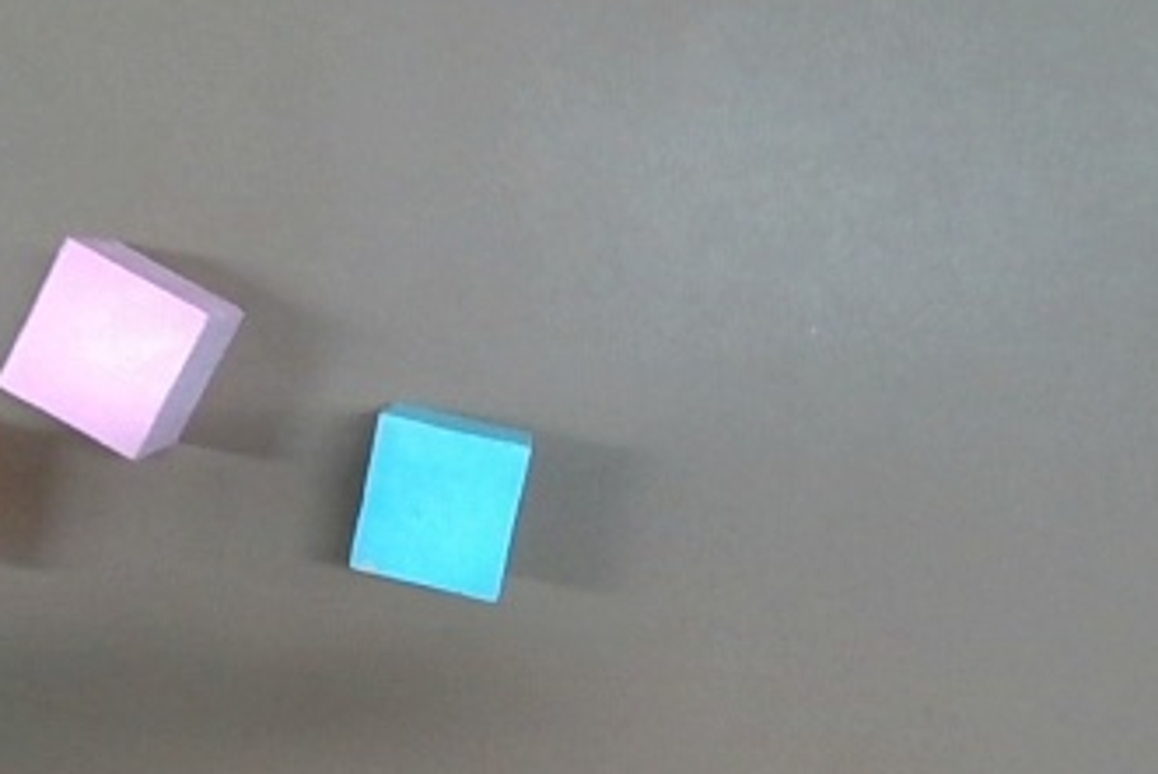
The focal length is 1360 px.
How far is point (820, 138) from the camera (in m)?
0.543
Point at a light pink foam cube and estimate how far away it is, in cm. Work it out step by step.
Position in the image: (124, 337)
Edge pixels: (73, 428), (160, 268)
Span in pixels = sqrt((160 - 73)^2 + (428 - 268)^2) = 182 px
True span ≈ 6.8 cm
Distance = focal length * true span / span in pixels = 1360 * 6.8 / 182 = 50.8 cm
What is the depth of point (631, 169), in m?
0.547
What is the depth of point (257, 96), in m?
0.546
